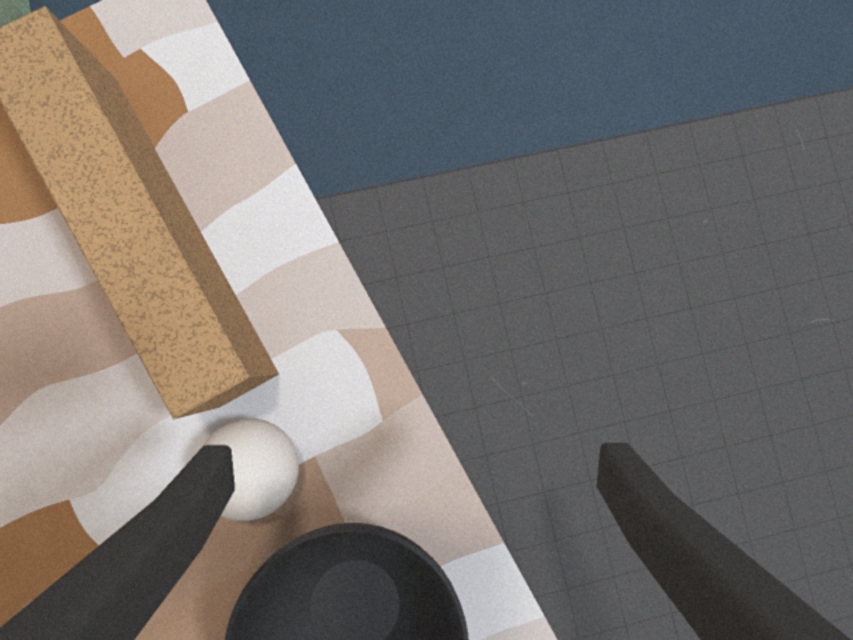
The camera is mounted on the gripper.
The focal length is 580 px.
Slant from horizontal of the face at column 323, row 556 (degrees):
44°
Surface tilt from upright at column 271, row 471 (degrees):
50°
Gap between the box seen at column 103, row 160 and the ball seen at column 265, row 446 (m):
0.009 m
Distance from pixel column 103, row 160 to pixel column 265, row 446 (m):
0.118 m
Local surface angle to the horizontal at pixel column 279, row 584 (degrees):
53°
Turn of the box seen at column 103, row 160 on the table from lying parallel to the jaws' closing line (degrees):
61°
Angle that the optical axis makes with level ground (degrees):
85°
